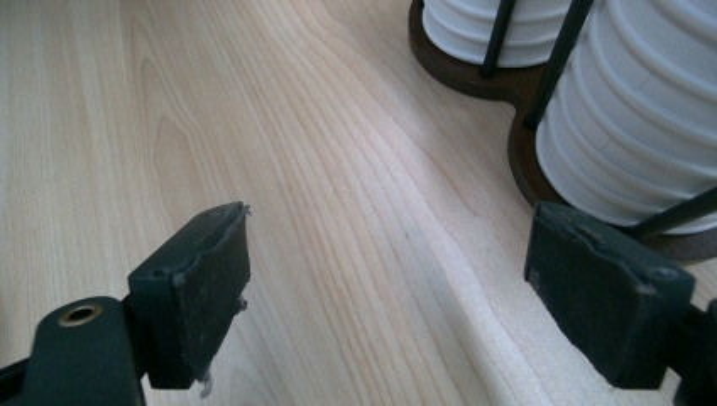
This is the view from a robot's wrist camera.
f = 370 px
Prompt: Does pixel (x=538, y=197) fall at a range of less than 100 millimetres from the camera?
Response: Nope

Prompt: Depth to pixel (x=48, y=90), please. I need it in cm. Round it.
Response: Roughly 26 centimetres.

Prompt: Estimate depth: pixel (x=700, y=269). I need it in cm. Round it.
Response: That's 15 centimetres.

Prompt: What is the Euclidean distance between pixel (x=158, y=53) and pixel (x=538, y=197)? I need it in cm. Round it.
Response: Close to 26 centimetres.

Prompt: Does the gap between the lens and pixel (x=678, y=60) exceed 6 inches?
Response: Nope

